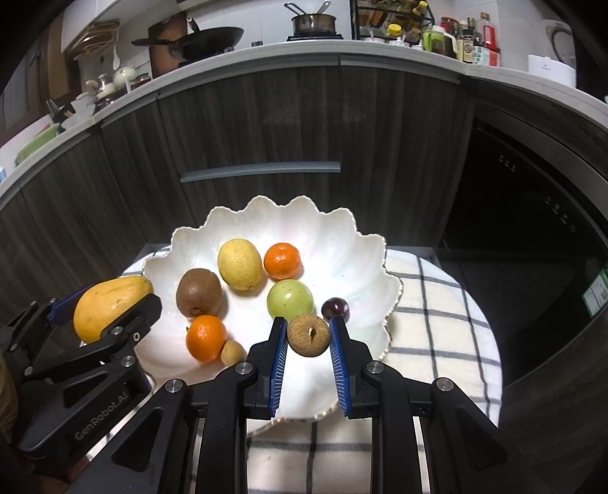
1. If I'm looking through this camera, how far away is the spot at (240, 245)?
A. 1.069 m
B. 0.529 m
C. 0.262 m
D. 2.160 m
C
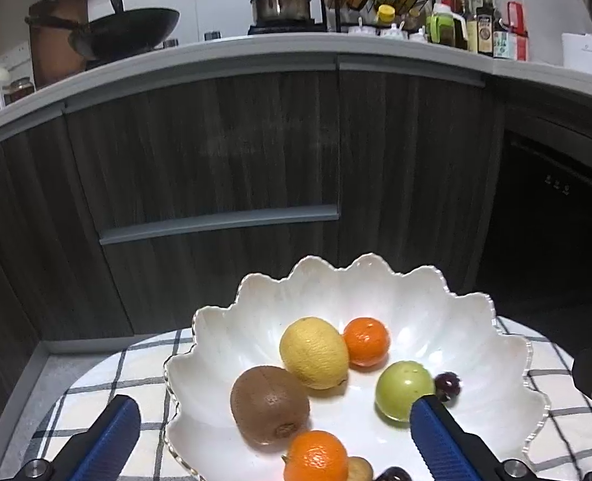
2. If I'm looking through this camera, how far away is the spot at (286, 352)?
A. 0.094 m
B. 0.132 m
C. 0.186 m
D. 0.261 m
D
